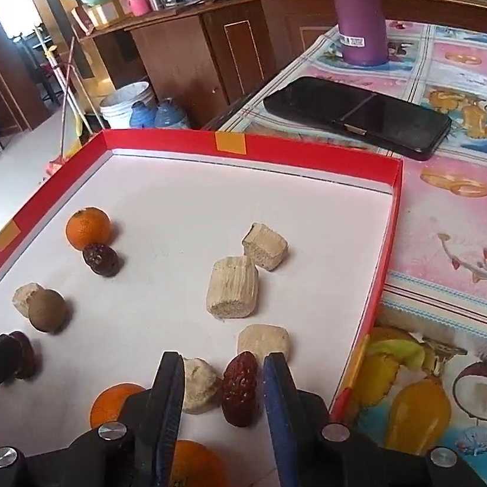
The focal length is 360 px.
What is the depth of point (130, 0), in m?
1.304
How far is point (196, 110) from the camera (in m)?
1.551
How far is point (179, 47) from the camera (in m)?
1.293
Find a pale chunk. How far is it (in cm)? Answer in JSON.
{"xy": [201, 385], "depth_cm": 14.9}
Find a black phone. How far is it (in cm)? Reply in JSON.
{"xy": [358, 114], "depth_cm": 27.3}
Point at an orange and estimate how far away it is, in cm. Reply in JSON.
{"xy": [190, 484], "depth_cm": 11.2}
